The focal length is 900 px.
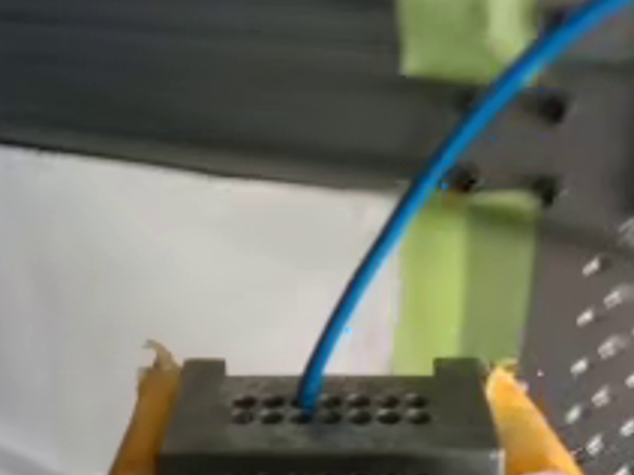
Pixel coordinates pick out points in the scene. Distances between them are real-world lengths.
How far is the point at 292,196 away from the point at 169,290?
8.4 centimetres

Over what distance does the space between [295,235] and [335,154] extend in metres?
0.04

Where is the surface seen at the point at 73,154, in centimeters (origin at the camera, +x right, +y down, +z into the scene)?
(-11.5, -3.9, 43.1)

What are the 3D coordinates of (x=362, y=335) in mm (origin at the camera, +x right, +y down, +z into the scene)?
(19, 41, 377)

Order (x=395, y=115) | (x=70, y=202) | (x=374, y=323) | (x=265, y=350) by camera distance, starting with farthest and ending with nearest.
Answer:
1. (x=70, y=202)
2. (x=265, y=350)
3. (x=374, y=323)
4. (x=395, y=115)

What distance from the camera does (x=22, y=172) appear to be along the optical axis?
0.45 m

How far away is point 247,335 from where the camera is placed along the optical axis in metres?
0.40

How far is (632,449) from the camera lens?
1.105ft

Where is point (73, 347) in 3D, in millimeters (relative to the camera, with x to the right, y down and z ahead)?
(-125, 56, 462)

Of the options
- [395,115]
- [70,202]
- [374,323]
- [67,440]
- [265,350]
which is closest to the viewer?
[395,115]

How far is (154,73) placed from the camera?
1.305 ft

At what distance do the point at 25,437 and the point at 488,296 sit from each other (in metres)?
0.28

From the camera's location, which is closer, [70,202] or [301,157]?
[301,157]

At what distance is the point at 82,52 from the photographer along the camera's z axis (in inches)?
16.24

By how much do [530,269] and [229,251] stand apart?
5.24 inches

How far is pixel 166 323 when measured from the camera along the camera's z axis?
0.43 metres

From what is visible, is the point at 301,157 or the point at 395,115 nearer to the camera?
the point at 395,115

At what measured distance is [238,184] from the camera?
1.276 feet

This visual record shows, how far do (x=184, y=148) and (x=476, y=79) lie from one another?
0.14 metres

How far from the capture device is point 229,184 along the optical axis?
15.40 inches

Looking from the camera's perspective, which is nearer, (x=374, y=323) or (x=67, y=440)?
(x=374, y=323)

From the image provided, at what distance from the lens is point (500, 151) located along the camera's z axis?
332mm

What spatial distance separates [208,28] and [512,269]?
158mm
